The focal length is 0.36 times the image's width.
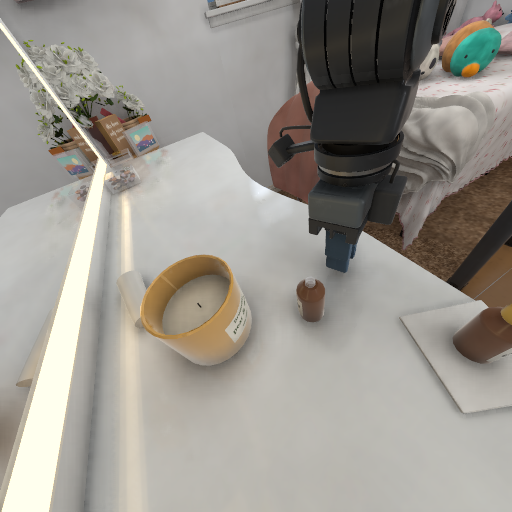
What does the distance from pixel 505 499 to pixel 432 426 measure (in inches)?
1.84

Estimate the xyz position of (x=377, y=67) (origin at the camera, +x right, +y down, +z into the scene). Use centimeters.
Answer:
(7.2, -11.1, 12.0)

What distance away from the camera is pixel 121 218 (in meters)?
0.56

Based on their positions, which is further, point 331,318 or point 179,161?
point 179,161

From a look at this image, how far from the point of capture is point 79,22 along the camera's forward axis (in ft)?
3.04

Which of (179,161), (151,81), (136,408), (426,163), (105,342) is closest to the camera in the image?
(136,408)

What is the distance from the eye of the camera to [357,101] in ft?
0.47

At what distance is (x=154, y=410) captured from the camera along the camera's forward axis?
0.745ft

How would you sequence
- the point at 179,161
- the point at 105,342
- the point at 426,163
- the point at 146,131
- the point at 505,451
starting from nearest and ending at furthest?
the point at 505,451 < the point at 105,342 < the point at 179,161 < the point at 426,163 < the point at 146,131

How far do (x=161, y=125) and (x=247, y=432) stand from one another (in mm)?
1578

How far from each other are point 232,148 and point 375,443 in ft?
5.67

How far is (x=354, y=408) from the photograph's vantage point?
192 millimetres

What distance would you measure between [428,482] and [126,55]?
169.7 cm

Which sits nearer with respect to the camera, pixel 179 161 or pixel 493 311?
pixel 493 311

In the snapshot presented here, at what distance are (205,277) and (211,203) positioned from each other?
0.29m

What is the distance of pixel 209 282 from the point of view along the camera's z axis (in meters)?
0.27

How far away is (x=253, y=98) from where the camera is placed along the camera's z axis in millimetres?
1438

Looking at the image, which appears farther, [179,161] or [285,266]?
[179,161]

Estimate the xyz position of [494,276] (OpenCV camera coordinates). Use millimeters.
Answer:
(1036, 89, 885)

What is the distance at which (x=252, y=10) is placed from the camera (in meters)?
1.17

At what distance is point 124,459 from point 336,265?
1.029ft

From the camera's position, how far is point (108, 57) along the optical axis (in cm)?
102.3

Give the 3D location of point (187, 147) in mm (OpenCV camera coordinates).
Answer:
(-295, -468, 878)
